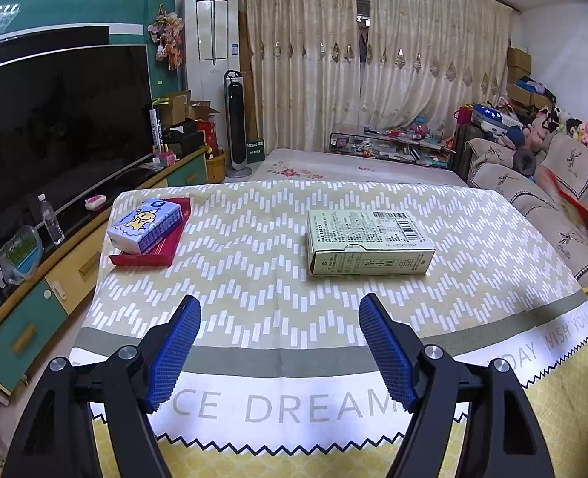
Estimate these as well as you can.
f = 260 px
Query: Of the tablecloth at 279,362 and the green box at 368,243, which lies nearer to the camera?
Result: In the comparison between the tablecloth at 279,362 and the green box at 368,243, the closer to the camera is the tablecloth.
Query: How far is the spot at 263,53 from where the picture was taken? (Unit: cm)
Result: The z-distance from the camera to the spot at 263,53 is 217.2 centimetres.
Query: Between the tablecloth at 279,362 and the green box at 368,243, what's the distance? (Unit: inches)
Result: Taking depth into account, the tablecloth at 279,362 and the green box at 368,243 are 4.7 inches apart.
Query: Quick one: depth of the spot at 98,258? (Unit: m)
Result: The distance between the lens and the spot at 98,258 is 0.980 metres.
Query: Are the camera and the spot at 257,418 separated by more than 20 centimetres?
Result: no
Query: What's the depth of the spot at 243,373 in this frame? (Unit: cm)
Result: From the viewpoint of this photo, the spot at 243,373 is 15.0 centimetres away.
